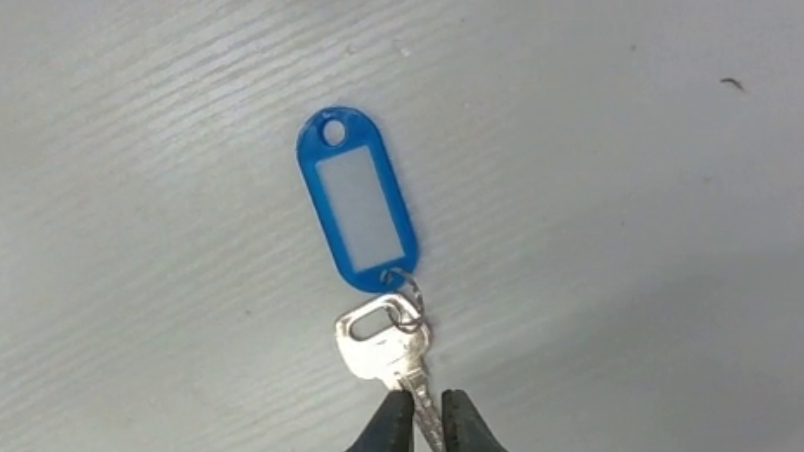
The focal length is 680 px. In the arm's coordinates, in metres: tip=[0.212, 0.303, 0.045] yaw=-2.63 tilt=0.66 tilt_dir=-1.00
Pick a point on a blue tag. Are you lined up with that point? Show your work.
Blue tag: at (356, 220)
Spot straight below the gripper: (435, 357)
Error right in the picture ≈ -0.021 m
Error up in the picture ≈ 0.037 m
Picture right, in the arm's axes = (cos(yaw), sin(yaw)) = (cos(-2.63), sin(-2.63)) = (-0.872, -0.490)
Picture up, in the arm's axes = (-sin(yaw), cos(yaw)) = (0.490, -0.872)
Move = error right × picture right + error up × picture up = -0.021 × (-0.872, -0.490) + 0.037 × (0.490, -0.872) = (0.036, -0.022) m
Target = tip + move = (0.212, 0.303) + (0.036, -0.022) = (0.248, 0.281) m
Length of the move = √(0.036² + (-0.022)²) = 0.042 m
Lined up (within 0.02 m)? 0.042 ≥ 0.02, so no
